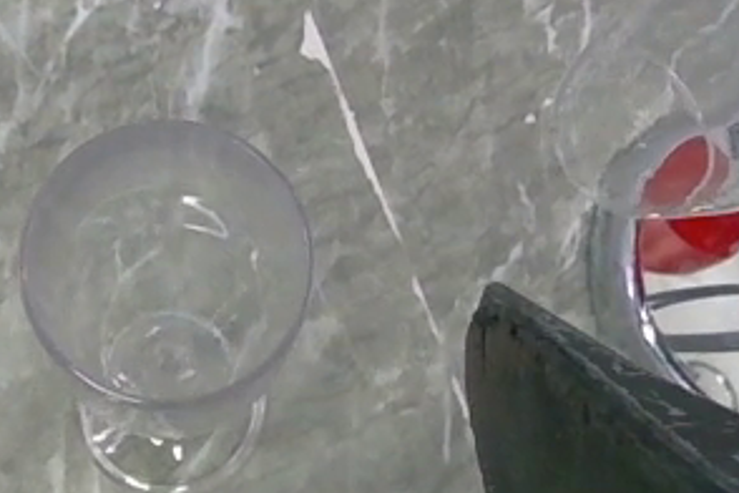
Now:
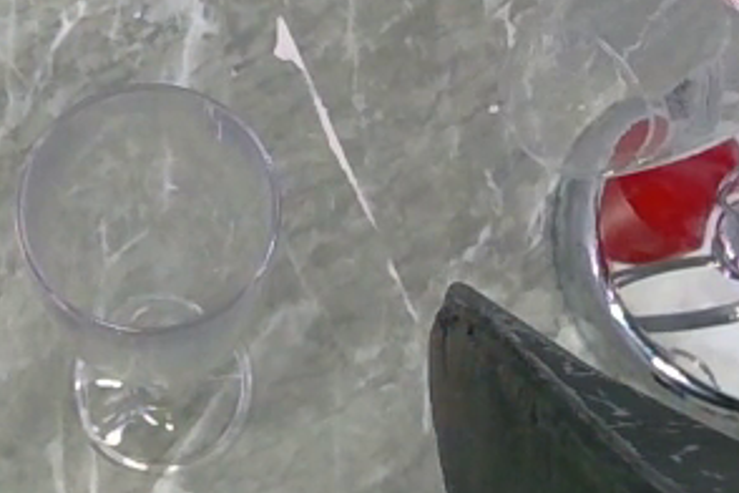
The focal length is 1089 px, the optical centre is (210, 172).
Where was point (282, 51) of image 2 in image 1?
[309, 50]
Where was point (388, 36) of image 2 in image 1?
[421, 37]
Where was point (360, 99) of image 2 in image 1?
[389, 104]
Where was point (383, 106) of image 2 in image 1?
[413, 112]
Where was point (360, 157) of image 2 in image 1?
[387, 166]
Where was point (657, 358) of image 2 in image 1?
[694, 393]
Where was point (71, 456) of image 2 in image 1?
[73, 474]
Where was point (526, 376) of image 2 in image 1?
on the gripper
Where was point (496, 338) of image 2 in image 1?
on the gripper
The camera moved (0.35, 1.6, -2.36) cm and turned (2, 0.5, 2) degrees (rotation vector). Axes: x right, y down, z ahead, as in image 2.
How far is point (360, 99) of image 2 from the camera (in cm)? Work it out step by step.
Same point in image 1: (389, 104)
Lens distortion: small
Without the rotation = (389, 104) rotated by (-2, -0.5, -2) degrees = (377, 136)
Parallax in y = 136 - 99 = 37 px
Pixels from centre = 136 - 172 = -36 px
Depth = (focal length × move down - pixels from centre × move ahead) / parallax = (1089 × 1.6 - (-36) × (-2.36)) / 37 = (1742.4 - 84.96) / 37 = 1657.44 / 37 = 44.8 cm
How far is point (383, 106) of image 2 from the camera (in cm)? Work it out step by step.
Same point in image 1: (413, 112)
Lens distortion: small
Without the rotation = (413, 112) rotated by (-2, -0.5, -2) degrees = (401, 143)
Parallax in y = 143 - 106 = 37 px
Pixels from centre = 143 - 172 = -29 px
Depth = (focal length × move down - pixels from centre × move ahead) / parallax = (1089 × 1.6 - (-29) × (-2.36)) / 37 = (1742.4 - 68.44) / 37 = 1673.96 / 37 = 45.2 cm
